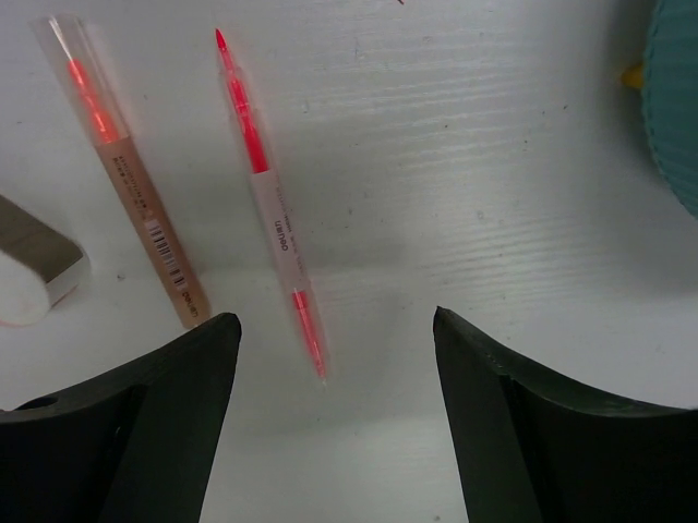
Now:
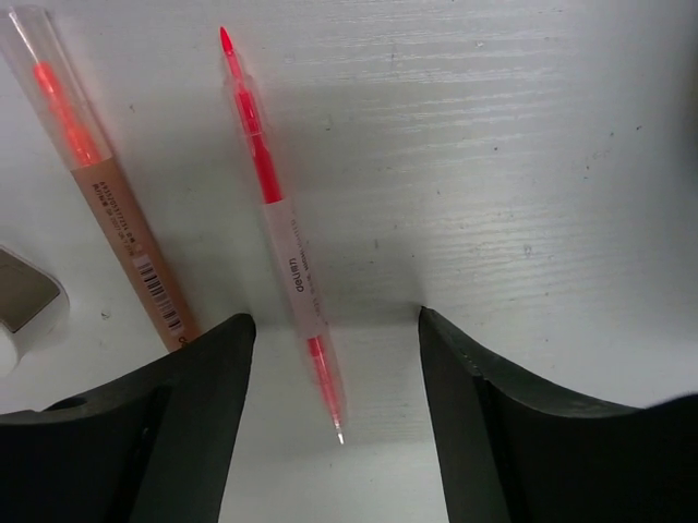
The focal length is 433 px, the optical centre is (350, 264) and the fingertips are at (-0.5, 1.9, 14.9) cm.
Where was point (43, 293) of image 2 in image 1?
[69, 254]
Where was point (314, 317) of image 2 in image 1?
[297, 273]
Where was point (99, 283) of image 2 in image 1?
[116, 248]
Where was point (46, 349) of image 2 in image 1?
[69, 308]
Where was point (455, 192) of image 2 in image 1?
[414, 164]
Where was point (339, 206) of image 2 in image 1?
[318, 178]
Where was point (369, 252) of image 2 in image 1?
[344, 218]
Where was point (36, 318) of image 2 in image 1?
[64, 274]
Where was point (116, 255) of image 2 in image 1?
[130, 219]
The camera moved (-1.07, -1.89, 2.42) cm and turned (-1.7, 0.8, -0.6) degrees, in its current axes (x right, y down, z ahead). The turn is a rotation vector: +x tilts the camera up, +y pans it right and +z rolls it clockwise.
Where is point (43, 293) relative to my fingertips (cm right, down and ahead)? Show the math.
In image 1: (69, 254)
Lens distortion: small
Without the rotation = (69, 254) rotated by (1.7, -0.8, 0.6) degrees = (60, 238)
Disparity in y = 238 - 293 = -55 px
Pixels from centre = 238 - 264 = -26 px
Depth = (focal length * move down - pixels from centre * move ahead) / disparity = (433 * (-1.89) - (-26) * 2.42) / (-55) = (-818.37 - (-62.92)) / (-55) = -755.45 / (-55) = 13.7 cm
Right of the camera: about -9.9 cm
Down from the camera: about 0.9 cm
From the fingertips = (right, down, depth) - fingertips = (-9.9, 0.9, 13.7) - (-0.5, 1.9, 14.9) = (-9.4, -1.0, -1.2) cm
Is that point where the fingertips would close? no
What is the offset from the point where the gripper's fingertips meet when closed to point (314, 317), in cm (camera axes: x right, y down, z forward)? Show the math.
In image 1: (297, 273)
Lens distortion: small
Without the rotation = (297, 273) rotated by (1.7, -0.8, 0.6) degrees = (291, 260)
Disparity in y = 260 - 317 = -57 px
Pixels from centre = 260 - 264 = -4 px
Depth = (focal length * move down - pixels from centre * move ahead) / disparity = (433 * (-1.89) - (-4) * 2.42) / (-57) = (-818.37 - (-9.68)) / (-57) = -808.69 / (-57) = 14.2 cm
Right of the camera = (x - centre x) * depth / focal length = (314 - 350) * 14.2 / 433 = -1.2 cm
Down from the camera = (y - centre y) * depth / focal length = (317 - 264) * 14.2 / 433 = 1.7 cm
From the fingertips = (right, down, depth) - fingertips = (-1.2, 1.7, 14.2) - (-0.5, 1.9, 14.9) = (-0.7, -0.2, -0.7) cm
Is that point where the fingertips would close? yes
